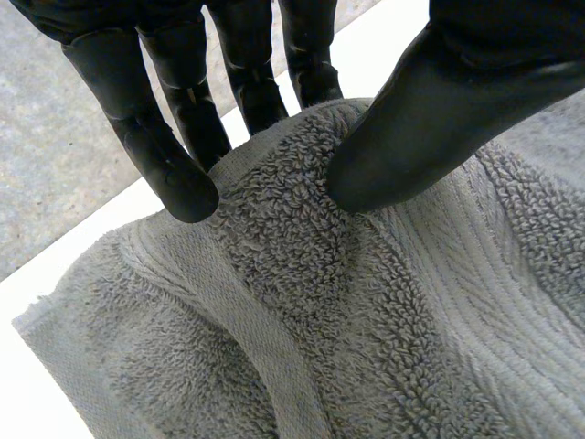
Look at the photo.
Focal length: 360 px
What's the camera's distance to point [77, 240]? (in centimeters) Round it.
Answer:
about 44cm
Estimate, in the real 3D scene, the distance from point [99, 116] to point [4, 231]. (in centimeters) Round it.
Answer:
about 19cm
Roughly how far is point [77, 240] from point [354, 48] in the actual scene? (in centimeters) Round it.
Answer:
about 46cm
